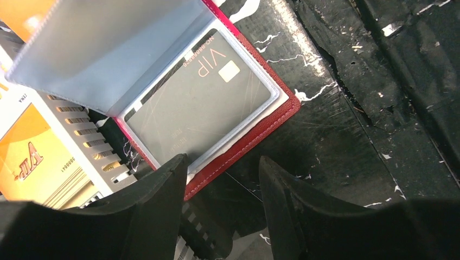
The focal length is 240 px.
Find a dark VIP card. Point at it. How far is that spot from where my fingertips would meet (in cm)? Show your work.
Where the fingertips would meet: at (222, 160), depth ~ 14.9 cm
Dark VIP card: at (210, 92), depth ~ 14.4 cm
Forward = object depth - fingertip depth = 14.4 - 14.9 = -0.5 cm
Right of the fingertips ~ -0.7 cm
Down from the fingertips ~ -4.2 cm
Distance = sqrt(forward**2 + right**2 + down**2) = sqrt((-0.5)**2 + (-0.7)**2 + (-4.2)**2) = 4.3 cm
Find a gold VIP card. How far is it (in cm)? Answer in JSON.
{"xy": [39, 165], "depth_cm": 16.4}
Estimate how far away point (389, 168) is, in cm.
15.6
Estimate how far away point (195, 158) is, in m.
0.153
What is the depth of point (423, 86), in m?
0.134
